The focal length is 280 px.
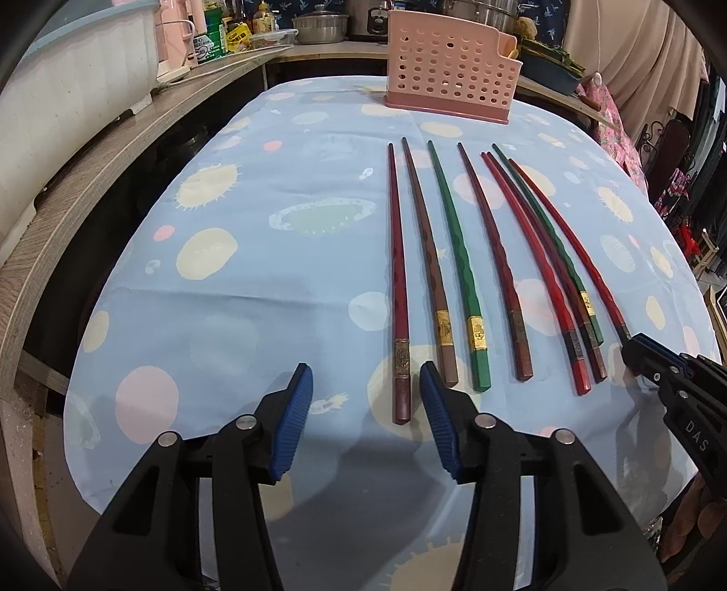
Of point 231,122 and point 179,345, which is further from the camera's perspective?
point 231,122

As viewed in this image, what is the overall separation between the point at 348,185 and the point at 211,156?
0.558 ft

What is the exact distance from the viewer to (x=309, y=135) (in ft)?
0.846

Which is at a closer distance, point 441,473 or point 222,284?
point 441,473

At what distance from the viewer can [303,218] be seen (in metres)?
0.185

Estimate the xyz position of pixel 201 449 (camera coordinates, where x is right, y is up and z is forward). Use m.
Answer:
(-0.050, -0.048, 0.066)

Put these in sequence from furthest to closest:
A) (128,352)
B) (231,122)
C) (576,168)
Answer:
(231,122) → (576,168) → (128,352)

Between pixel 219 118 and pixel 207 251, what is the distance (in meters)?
0.523

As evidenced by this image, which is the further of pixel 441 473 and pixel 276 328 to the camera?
pixel 276 328

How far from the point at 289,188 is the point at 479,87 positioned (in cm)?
29.9

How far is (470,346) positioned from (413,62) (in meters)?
0.345

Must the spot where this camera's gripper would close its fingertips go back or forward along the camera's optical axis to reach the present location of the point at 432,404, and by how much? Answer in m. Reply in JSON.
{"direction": "back", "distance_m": 0.031}

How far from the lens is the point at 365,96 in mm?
340

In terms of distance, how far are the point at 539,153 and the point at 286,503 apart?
0.409 metres

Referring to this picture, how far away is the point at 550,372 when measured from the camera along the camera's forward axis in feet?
0.415

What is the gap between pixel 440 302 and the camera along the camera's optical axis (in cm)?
14.8

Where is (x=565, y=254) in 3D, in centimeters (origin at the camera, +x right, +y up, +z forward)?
(15.1, 3.0, 16.9)

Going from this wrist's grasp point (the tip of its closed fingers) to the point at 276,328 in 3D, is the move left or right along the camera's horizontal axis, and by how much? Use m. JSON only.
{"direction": "left", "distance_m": 0.046}

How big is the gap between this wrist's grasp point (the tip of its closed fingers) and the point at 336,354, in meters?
0.015

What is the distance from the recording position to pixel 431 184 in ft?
0.691

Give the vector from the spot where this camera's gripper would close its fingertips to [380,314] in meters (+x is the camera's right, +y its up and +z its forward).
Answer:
(0.009, 0.024, 0.016)

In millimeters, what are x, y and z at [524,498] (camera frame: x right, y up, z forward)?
(77, -98, 91)

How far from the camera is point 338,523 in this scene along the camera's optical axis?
89 millimetres

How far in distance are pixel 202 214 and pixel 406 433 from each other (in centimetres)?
20.9

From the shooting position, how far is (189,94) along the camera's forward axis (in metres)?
0.231

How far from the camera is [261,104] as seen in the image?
0.331m

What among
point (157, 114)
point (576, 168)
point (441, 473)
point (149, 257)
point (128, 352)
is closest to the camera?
point (441, 473)
